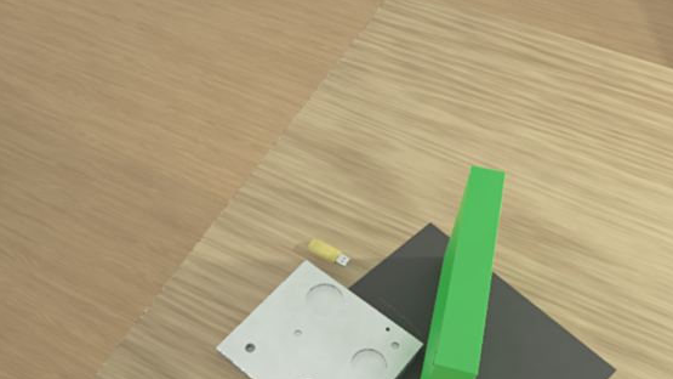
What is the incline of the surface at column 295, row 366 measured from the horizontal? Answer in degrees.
0 deg
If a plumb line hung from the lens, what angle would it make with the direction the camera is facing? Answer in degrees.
40 deg
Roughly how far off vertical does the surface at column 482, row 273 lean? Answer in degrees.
90 deg
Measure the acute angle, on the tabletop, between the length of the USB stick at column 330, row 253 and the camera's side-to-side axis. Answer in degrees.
32 deg
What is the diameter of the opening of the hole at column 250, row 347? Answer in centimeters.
1.1 cm
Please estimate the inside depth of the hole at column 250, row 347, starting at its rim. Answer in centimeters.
0.9 cm
